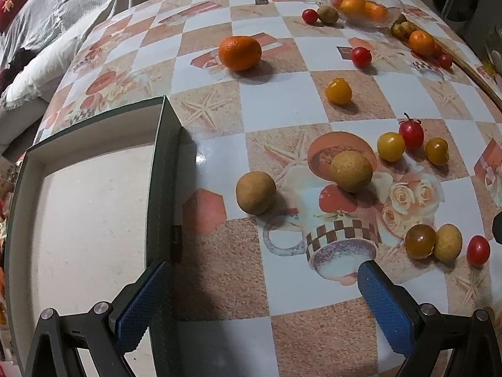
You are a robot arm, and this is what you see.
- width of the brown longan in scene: 1.0 inches
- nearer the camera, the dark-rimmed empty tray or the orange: The dark-rimmed empty tray
